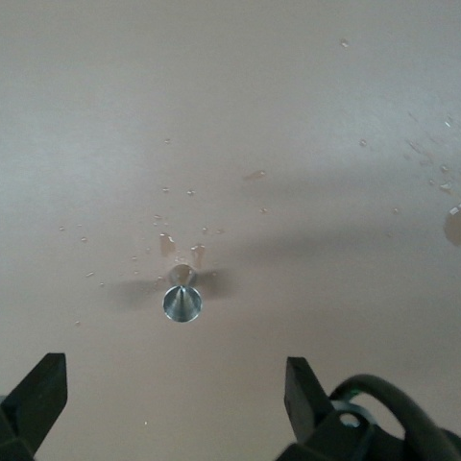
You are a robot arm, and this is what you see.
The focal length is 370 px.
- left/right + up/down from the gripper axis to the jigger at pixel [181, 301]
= 0.5 in to the left, 1.8 in down
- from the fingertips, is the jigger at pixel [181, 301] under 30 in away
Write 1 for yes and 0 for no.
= 1
